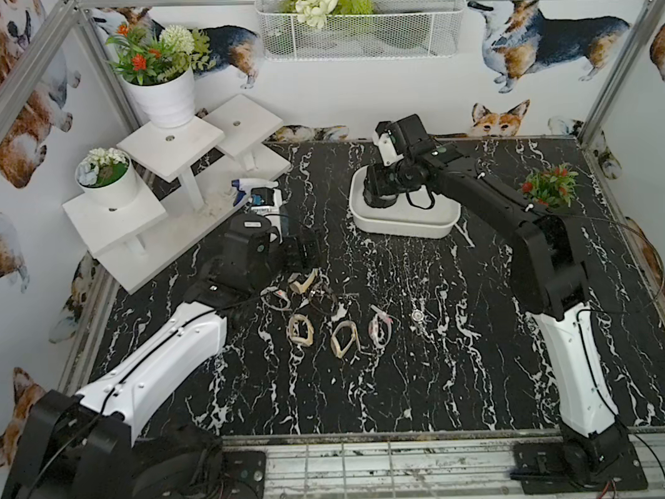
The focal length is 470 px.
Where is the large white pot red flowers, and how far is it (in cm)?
(157, 70), 86.1 cm
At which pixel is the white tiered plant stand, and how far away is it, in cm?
(195, 167), 119.2 cm
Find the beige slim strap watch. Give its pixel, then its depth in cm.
(340, 351), 85.9 cm
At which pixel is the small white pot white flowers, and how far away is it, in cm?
(107, 176), 85.9 cm
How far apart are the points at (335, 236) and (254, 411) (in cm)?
39.2
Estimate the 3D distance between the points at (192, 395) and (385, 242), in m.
0.49
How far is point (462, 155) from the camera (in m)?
0.76
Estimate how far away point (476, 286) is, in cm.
97.1
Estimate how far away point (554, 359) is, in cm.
65.7
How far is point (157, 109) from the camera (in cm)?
93.2
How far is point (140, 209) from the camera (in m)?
0.91
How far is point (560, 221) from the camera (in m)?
0.61
